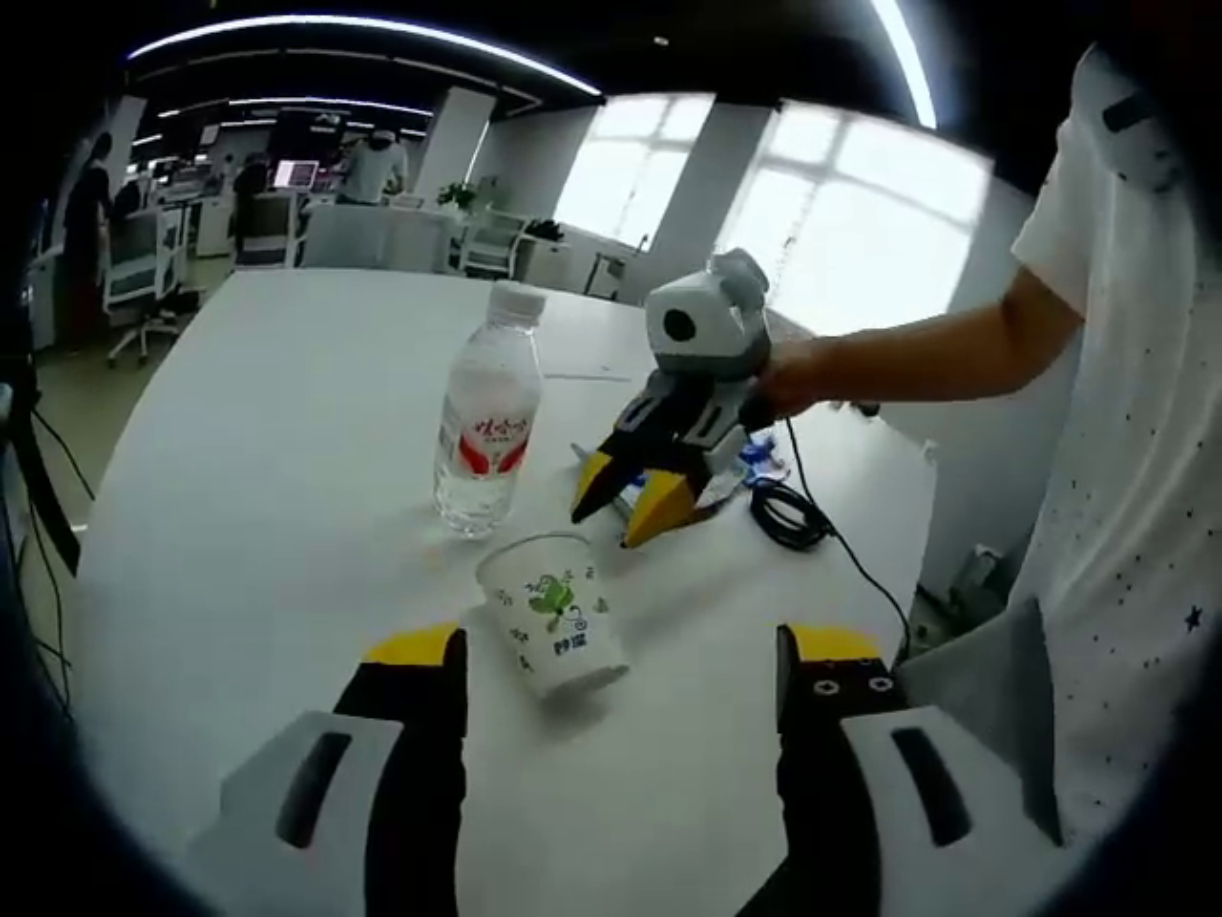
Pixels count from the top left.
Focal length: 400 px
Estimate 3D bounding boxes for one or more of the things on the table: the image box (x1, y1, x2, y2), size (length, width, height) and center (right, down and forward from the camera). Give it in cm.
1. white paper cup: [475, 533, 628, 697], [8.1, 5.7, 6.3], [-3.7, 9.4, 20.1] cm

